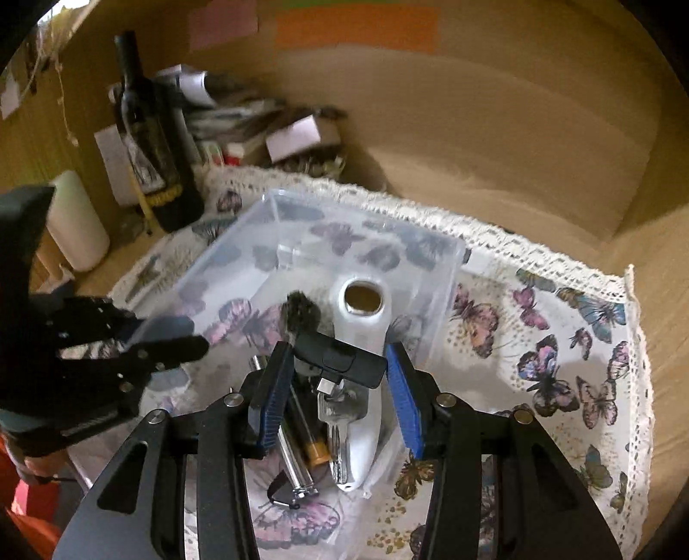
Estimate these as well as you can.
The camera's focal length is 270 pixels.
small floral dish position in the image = No small floral dish in view.
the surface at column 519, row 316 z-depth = 21 cm.
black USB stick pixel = column 345, row 360
